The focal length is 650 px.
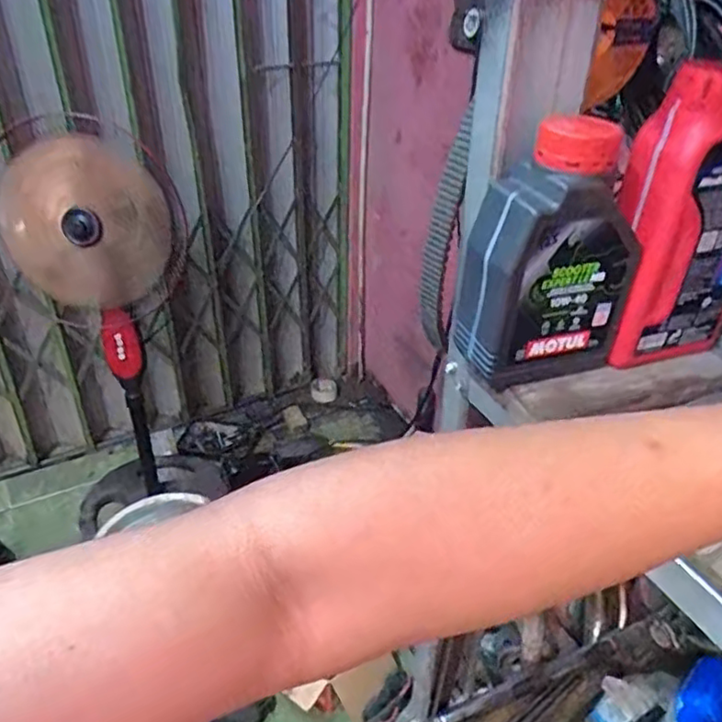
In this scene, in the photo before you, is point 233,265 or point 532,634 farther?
point 233,265

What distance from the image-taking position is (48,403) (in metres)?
1.919

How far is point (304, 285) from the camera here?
2036 mm

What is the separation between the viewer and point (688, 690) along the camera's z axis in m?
0.827

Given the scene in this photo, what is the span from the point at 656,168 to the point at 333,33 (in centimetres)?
138.6

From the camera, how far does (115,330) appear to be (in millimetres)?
1449

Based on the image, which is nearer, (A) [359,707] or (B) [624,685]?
(B) [624,685]

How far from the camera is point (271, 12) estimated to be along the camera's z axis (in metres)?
1.464

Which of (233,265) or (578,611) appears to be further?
(233,265)

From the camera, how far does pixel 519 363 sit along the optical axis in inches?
19.34

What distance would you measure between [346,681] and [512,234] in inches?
45.71

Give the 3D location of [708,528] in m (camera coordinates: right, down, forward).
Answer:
(0.134, 0.065, 0.251)

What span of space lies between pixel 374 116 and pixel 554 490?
5.336ft

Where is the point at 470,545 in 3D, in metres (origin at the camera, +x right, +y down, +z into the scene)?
(0.039, 0.065, 0.230)

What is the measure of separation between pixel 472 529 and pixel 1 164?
1309mm

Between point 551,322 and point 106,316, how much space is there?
1179 millimetres

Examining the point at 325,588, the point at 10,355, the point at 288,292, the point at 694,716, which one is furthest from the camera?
the point at 288,292

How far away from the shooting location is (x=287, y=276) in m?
1.986

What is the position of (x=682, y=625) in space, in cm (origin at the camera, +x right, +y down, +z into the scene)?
(44.6, 36.7, 90.1)

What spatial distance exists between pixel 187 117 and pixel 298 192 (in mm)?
399

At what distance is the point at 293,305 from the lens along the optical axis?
208.1 centimetres

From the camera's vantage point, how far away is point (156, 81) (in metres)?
1.340

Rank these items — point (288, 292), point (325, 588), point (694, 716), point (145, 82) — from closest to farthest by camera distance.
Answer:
point (325, 588) → point (694, 716) → point (145, 82) → point (288, 292)
